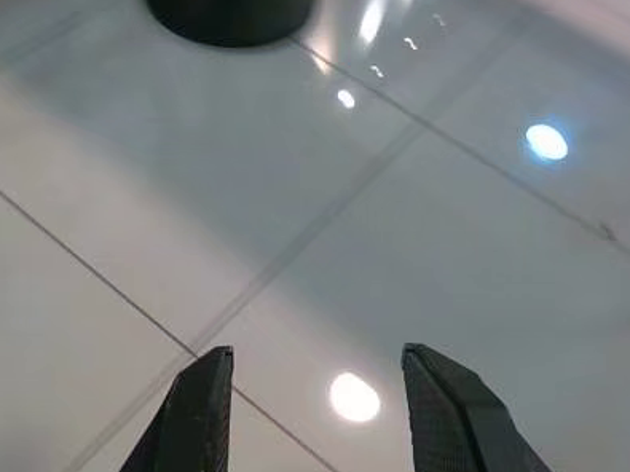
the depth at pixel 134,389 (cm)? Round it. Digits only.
74
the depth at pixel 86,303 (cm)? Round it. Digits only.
79
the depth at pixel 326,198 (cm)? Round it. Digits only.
94
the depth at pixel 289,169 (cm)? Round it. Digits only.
96
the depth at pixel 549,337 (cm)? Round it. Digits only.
88
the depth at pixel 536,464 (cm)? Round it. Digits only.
8
